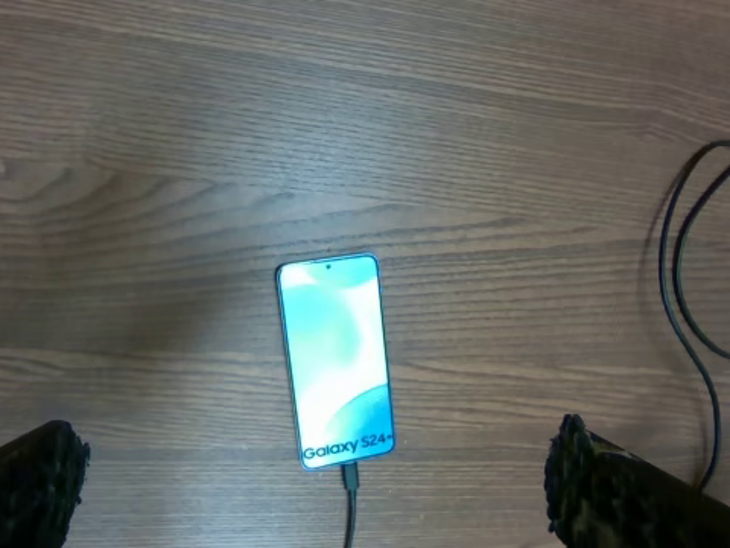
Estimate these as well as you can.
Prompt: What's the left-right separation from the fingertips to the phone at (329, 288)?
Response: Right 0.6 cm

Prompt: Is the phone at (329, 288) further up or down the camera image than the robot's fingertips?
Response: Up

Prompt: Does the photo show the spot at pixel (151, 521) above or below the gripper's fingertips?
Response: Below

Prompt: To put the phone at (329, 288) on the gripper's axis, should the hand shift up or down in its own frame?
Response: Down

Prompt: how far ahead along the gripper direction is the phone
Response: Around 24.9 cm

